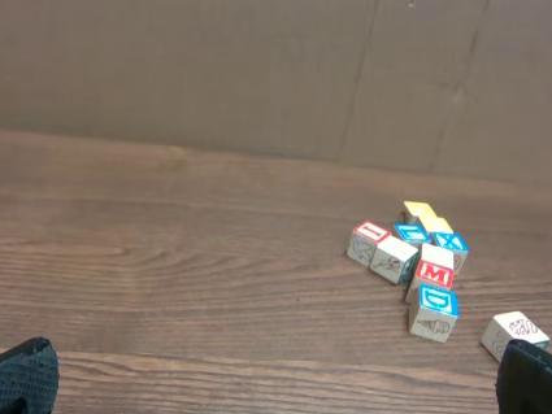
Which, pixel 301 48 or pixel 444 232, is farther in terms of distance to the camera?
pixel 301 48

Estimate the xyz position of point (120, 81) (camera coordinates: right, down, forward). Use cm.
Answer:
(-21.2, -17.1, 57.3)

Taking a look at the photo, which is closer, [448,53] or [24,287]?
[24,287]

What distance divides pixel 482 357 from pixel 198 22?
0.489 metres

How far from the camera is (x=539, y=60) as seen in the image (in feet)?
1.908

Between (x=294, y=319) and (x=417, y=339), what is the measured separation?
100 mm

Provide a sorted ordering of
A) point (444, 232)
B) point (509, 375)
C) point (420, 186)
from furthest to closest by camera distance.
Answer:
point (420, 186), point (444, 232), point (509, 375)

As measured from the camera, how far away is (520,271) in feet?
1.450

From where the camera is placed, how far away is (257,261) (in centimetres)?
39.7

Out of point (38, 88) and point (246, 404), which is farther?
point (38, 88)

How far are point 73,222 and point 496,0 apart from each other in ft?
1.875

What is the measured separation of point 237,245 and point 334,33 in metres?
0.320

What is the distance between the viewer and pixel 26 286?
12.93 inches

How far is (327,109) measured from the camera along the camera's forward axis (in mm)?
603

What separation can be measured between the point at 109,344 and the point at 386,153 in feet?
1.584

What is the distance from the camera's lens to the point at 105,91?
58.0 centimetres

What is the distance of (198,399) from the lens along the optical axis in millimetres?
264

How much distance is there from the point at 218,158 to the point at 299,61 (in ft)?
0.561

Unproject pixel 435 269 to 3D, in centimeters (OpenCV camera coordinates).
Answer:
(14.1, 5.5, 37.2)

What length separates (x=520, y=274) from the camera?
1.434 feet

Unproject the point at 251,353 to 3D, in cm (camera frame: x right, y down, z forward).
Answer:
(-1.8, 10.6, 30.2)

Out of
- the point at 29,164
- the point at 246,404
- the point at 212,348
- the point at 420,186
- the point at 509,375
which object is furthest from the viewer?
the point at 420,186

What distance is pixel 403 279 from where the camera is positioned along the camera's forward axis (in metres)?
0.394
